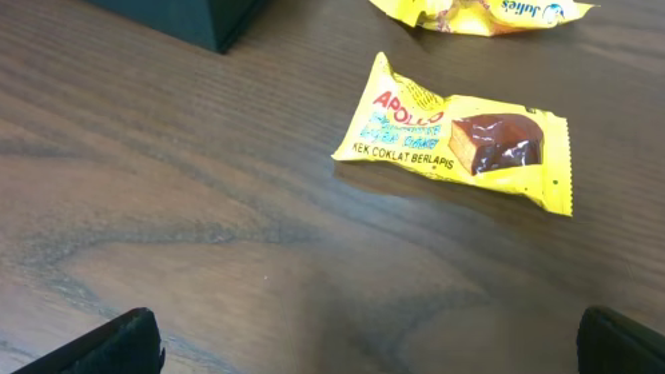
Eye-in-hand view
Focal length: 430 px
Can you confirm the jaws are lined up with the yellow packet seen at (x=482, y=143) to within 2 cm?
no

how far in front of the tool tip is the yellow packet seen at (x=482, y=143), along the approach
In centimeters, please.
Roughly 11.3 cm ahead of the tips.

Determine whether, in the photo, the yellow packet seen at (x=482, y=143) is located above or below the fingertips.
In the photo, the yellow packet seen at (x=482, y=143) is above the fingertips.

